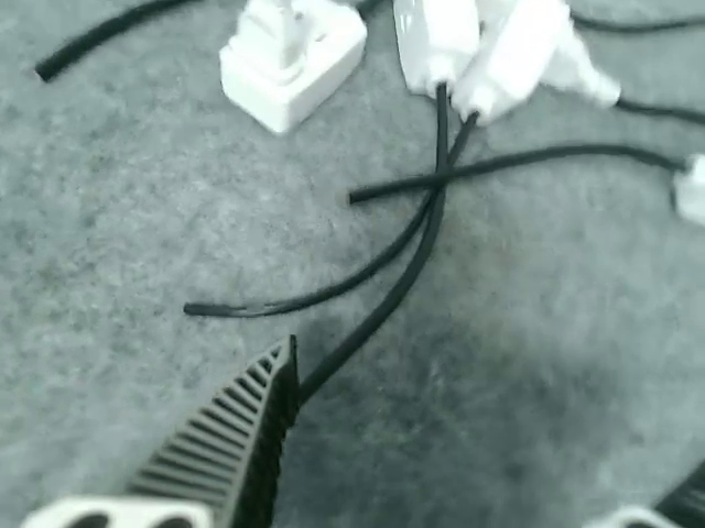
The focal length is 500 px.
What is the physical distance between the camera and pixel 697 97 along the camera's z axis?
0.727 ft

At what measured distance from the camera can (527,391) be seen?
158 mm

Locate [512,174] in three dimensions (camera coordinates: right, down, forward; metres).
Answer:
(0.061, -0.034, 0.187)

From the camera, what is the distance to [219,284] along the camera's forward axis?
152 mm

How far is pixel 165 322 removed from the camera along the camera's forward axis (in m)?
0.146

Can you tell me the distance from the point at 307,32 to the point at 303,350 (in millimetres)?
106

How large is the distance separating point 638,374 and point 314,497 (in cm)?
11.3

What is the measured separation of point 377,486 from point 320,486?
0.053 ft

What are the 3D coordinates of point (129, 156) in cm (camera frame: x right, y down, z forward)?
(-7.2, -3.5, 16.2)

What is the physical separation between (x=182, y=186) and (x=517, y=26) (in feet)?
0.427

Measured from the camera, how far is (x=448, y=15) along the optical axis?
17.0 centimetres

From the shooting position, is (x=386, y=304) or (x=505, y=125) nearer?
(x=386, y=304)

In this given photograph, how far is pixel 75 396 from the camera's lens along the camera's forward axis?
5.32 inches

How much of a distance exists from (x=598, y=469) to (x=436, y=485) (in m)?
0.052

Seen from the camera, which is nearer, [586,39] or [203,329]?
[203,329]

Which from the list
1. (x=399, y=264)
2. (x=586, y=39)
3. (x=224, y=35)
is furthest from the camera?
(x=586, y=39)

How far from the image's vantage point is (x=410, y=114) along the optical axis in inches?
7.43

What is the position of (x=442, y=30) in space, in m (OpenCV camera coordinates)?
(0.031, -0.079, 0.167)

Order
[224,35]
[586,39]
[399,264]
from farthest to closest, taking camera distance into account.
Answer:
[586,39] → [224,35] → [399,264]

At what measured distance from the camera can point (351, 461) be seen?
0.461 ft

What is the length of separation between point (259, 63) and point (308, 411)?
10.6cm

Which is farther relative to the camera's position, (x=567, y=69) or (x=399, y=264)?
(x=567, y=69)

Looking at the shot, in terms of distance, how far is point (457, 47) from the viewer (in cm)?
16.6
